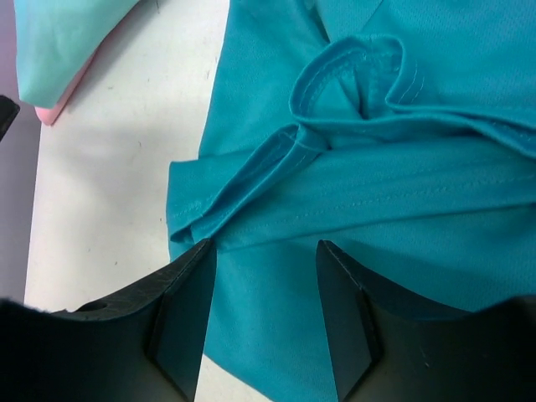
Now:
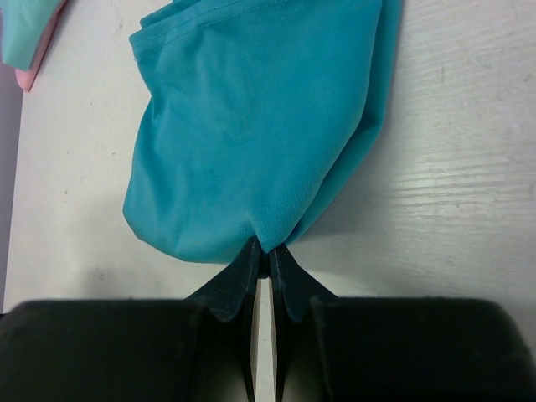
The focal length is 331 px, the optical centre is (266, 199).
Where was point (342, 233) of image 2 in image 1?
out of view
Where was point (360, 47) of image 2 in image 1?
out of view
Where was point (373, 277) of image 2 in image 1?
out of view
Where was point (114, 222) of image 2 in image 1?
out of view
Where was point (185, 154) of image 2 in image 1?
out of view
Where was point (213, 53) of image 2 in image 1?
out of view
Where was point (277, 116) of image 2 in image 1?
out of view
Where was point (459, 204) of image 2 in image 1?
out of view
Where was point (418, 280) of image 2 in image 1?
out of view
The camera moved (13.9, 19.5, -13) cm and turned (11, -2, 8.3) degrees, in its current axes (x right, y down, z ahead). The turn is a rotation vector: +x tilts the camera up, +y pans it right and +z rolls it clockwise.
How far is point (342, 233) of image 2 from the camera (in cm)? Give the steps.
Match in image 1: out of view, so can't triangulate
Estimated depth: about 19.1 cm
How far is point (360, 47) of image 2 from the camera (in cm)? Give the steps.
Match in image 1: out of view, so can't triangulate
Estimated depth: about 17.8 cm
